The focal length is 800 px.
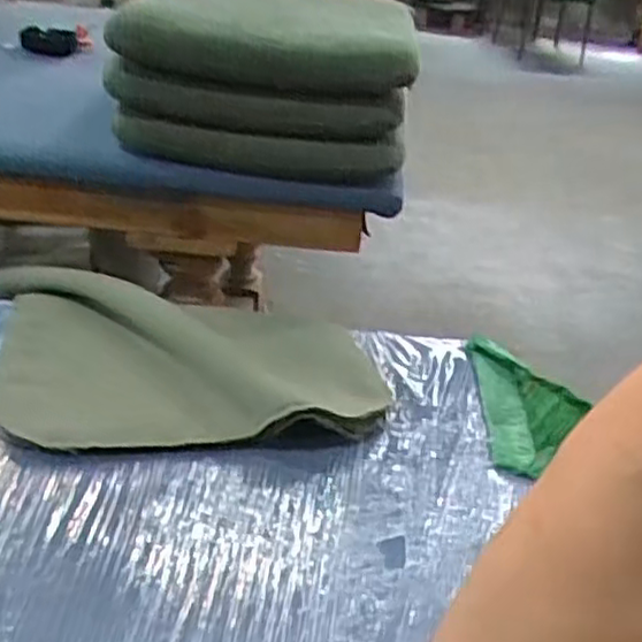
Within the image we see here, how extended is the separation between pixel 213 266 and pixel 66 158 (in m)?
0.277

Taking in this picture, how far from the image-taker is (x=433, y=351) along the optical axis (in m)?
1.045

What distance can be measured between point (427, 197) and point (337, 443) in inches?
86.04

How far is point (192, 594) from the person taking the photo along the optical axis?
26.99 inches

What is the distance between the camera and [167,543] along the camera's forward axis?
726 mm

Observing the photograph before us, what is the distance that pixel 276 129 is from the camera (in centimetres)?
111.4

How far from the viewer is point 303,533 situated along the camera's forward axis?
76.0 cm

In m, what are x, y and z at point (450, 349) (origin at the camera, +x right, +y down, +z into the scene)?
(0.171, 0.037, 1.052)

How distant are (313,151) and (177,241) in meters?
0.270

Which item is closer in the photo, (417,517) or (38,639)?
(38,639)

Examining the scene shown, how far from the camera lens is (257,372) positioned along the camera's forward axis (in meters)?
0.883

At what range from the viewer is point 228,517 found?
76.9cm

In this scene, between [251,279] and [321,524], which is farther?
[251,279]

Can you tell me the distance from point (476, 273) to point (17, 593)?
2.104m

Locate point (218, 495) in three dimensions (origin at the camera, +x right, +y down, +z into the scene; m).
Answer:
(-0.102, 0.173, 0.787)

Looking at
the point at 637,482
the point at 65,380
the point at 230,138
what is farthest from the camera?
the point at 230,138

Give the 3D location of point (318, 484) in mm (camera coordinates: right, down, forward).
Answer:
(-3, 168, 815)

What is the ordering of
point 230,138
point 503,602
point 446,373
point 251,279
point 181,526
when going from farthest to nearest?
point 251,279 > point 230,138 > point 446,373 > point 181,526 > point 503,602

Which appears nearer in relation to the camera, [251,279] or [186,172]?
[186,172]

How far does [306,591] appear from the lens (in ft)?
2.295

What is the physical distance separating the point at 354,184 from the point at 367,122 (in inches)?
4.12

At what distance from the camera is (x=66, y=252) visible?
217.3cm

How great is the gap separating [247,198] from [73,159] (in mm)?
270
